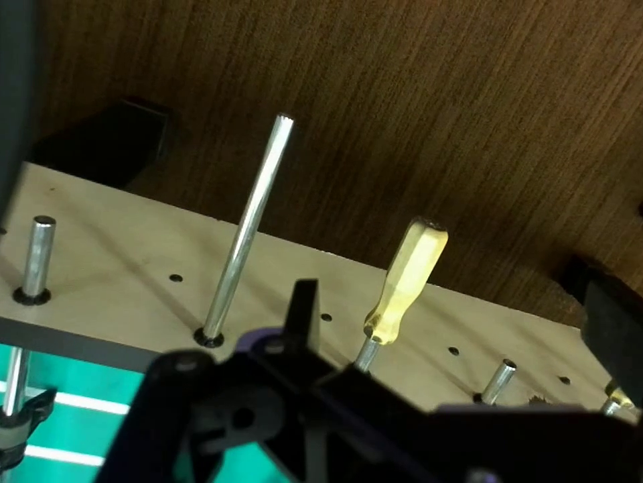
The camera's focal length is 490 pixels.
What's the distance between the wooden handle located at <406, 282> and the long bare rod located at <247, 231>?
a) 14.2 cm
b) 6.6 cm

a)

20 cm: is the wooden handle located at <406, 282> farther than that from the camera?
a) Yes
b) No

a)

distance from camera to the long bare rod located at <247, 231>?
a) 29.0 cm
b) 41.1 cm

b)

